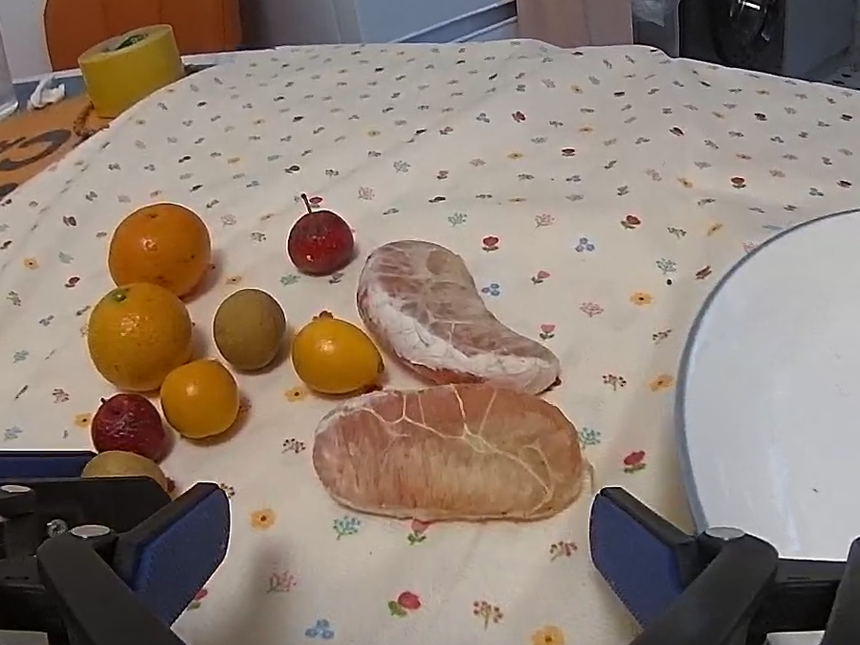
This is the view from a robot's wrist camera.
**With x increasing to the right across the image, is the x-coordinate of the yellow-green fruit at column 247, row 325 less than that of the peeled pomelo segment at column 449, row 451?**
yes

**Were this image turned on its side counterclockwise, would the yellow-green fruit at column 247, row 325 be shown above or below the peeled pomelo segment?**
below

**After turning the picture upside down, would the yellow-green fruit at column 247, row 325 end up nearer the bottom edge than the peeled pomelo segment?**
yes

